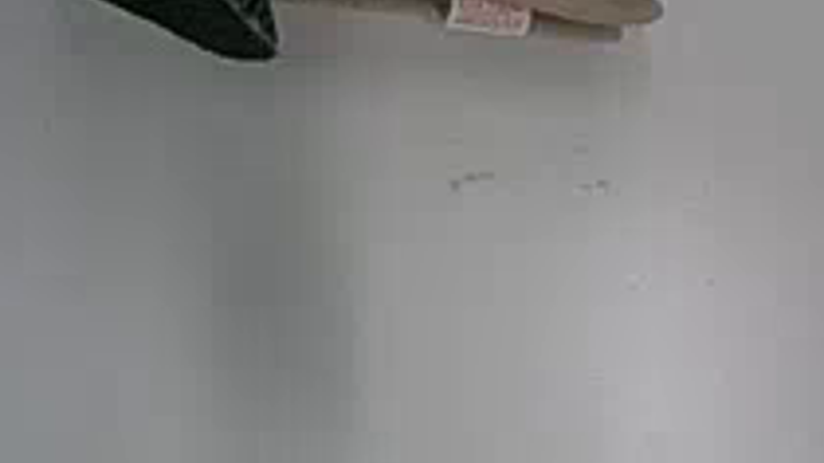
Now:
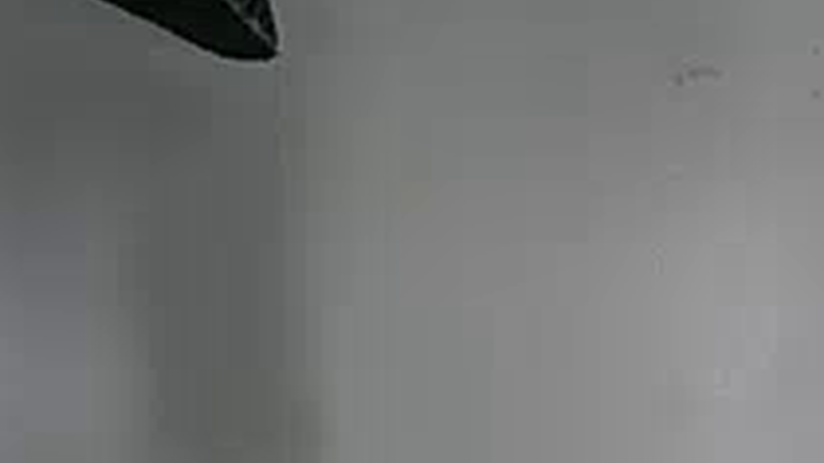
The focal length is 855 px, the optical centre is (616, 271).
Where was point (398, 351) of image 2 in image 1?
[212, 435]
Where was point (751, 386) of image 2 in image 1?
[545, 437]
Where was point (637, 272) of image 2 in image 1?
[431, 349]
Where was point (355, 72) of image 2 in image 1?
[159, 204]
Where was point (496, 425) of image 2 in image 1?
out of view
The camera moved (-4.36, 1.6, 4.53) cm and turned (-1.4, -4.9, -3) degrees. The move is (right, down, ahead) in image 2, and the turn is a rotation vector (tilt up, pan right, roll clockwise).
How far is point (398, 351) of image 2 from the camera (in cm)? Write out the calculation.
Match in image 1: (212, 435)
Lens distortion: small
Corrected for the turn = (212, 435) rotated by (1.4, 4.9, 3) degrees = (292, 389)
Parallax in x = 292 - 398 = -106 px
Pixels from centre = 292 - 616 = -324 px
Depth = (focal length × move right - pixels from centre × move ahead) / parallax = (855 × (-4.36) - (-324) × 4.53) / (-106) = (-3727.8 - (-1467.72)) / (-106) = -2260.08 / (-106) = 21.3 cm
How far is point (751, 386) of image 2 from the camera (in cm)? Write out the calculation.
Match in image 1: (545, 437)
Lens distortion: small
Corrected for the turn = (545, 437) rotated by (1.4, 4.9, 3) degrees = (610, 413)
Parallax in x = 610 - 751 = -141 px
Pixels from centre = 610 - 616 = -6 px
Depth = (focal length × move right - pixels from centre × move ahead) / parallax = (855 × (-4.36) - (-6) × 4.53) / (-141) = (-3727.8 - (-27.18)) / (-141) = -3700.62 / (-141) = 26.2 cm
